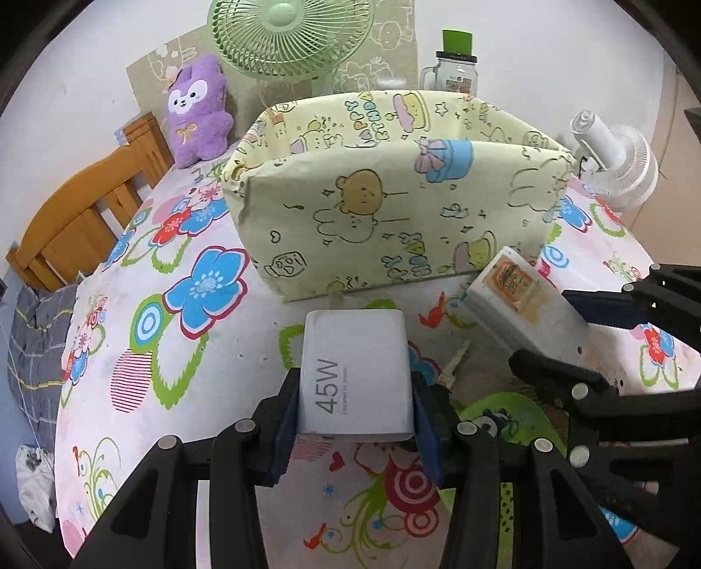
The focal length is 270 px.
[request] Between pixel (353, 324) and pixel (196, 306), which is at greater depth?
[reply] pixel (196, 306)
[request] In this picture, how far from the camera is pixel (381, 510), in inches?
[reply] about 4.1 inches
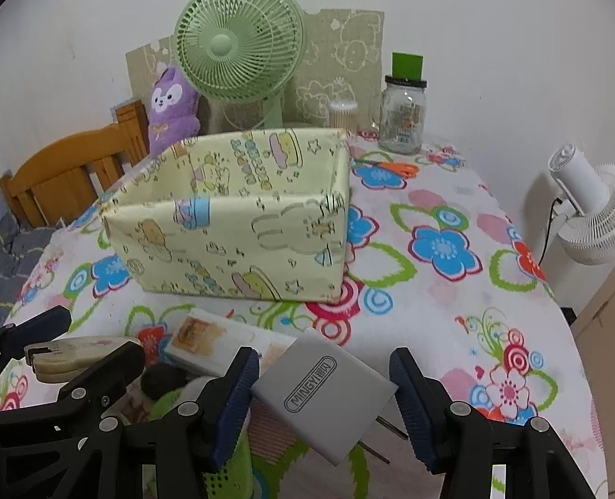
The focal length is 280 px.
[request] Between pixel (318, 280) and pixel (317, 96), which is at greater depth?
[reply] pixel (317, 96)
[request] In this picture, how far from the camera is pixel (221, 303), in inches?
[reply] about 9.2 inches
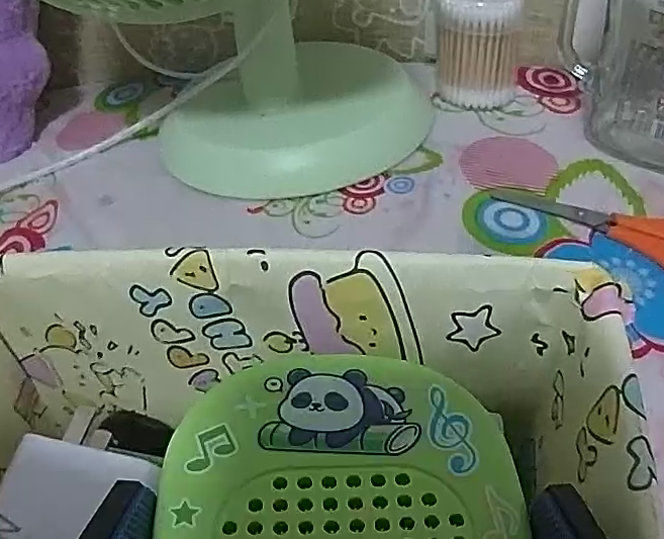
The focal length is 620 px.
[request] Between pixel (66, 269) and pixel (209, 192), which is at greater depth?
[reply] pixel (209, 192)
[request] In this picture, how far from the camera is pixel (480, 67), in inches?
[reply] about 14.7 inches
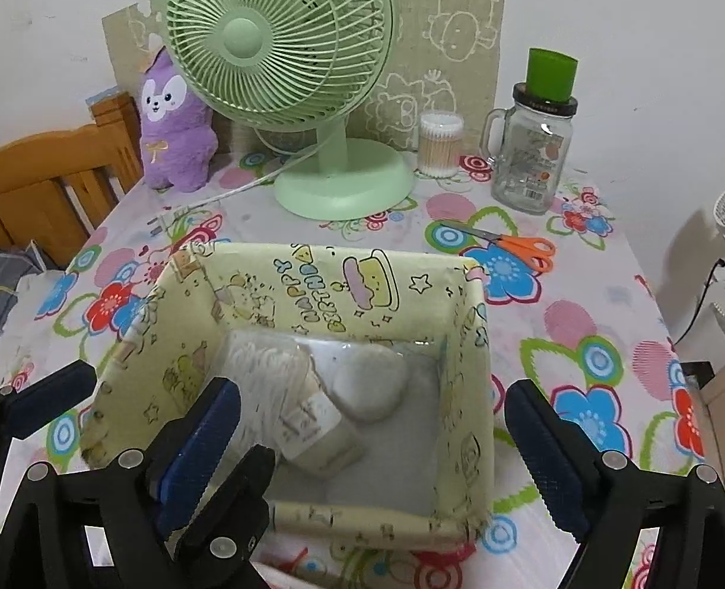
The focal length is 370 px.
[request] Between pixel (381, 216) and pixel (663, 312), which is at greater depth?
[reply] pixel (663, 312)
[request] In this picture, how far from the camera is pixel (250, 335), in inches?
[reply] about 10.9 inches
